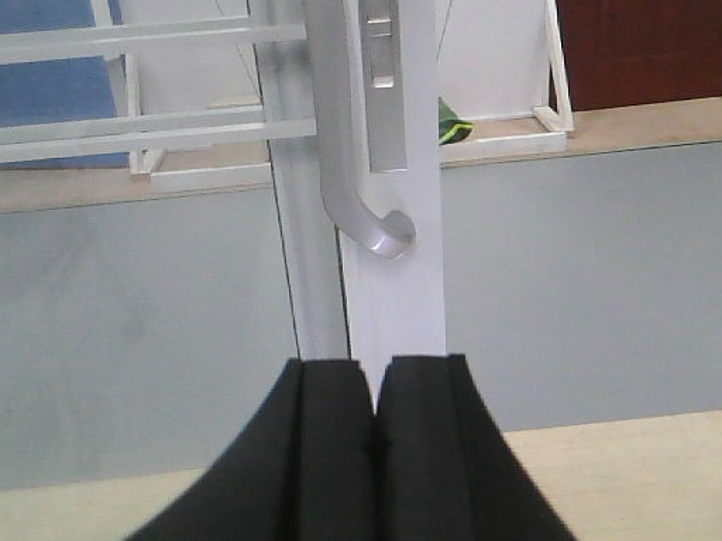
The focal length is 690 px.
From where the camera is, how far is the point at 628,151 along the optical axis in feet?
8.961

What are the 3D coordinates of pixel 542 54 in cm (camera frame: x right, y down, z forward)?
(82.5, -98.3, 311.3)

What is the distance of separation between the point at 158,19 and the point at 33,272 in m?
0.228

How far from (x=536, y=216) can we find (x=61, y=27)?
196.9cm

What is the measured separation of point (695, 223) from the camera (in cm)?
212.7

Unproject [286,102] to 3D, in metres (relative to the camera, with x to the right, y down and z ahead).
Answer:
(-0.047, -0.107, 0.441)

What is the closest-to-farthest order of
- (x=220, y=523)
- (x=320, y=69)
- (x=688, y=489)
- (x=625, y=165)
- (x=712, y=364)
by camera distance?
1. (x=220, y=523)
2. (x=320, y=69)
3. (x=688, y=489)
4. (x=712, y=364)
5. (x=625, y=165)

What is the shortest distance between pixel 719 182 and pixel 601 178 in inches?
15.16

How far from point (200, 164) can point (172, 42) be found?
0.082 metres

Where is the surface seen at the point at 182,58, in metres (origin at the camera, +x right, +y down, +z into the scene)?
(-0.115, -0.137, 0.447)

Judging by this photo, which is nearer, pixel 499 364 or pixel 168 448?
pixel 168 448

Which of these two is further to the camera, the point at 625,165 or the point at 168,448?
the point at 625,165

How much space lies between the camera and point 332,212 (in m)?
0.430

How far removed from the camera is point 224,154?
0.473 meters

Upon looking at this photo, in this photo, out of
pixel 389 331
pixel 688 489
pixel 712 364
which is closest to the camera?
pixel 389 331

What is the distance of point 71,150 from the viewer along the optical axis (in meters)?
0.504

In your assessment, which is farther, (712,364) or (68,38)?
(712,364)

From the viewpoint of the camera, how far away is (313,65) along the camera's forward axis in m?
0.409

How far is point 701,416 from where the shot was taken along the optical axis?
1.337m

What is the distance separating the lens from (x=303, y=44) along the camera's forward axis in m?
0.420

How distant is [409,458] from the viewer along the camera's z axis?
0.088 metres

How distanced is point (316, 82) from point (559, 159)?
247.4 centimetres

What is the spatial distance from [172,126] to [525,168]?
7.727 ft
